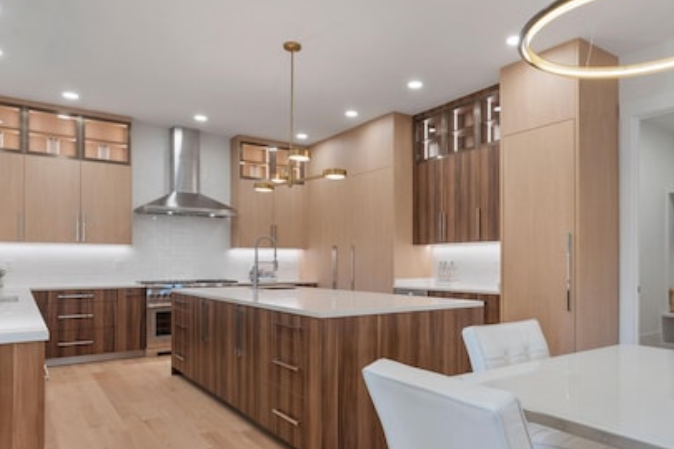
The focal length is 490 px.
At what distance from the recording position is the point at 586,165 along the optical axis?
3.66 metres

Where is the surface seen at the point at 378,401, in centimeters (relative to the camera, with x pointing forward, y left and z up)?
(116, -10, -43)

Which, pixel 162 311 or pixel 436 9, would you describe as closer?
pixel 436 9

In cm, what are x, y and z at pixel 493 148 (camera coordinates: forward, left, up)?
(467, -152, 73)

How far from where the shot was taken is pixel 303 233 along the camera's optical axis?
735cm

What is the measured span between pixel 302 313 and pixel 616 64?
11.2ft

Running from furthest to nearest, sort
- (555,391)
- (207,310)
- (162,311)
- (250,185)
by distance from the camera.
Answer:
(250,185) > (162,311) > (207,310) > (555,391)

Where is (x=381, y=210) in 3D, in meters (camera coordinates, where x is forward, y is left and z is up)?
(5.81, -0.55, 0.16)

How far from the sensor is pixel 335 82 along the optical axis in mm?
4862

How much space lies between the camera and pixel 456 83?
4757 millimetres

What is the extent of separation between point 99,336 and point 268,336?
3.43 m

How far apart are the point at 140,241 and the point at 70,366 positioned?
1.71 metres

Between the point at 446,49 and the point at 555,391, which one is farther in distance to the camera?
the point at 446,49

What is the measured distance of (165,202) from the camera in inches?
244

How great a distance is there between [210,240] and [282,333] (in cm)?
439

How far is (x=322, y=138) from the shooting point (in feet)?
23.5

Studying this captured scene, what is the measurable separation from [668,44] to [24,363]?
4529 mm

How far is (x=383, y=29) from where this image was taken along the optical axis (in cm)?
374

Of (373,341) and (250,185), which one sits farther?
(250,185)

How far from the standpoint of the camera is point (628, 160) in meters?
3.85

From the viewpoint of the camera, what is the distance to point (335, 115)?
19.7 feet

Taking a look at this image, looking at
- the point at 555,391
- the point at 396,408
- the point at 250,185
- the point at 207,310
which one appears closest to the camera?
the point at 396,408

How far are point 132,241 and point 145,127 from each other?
145cm
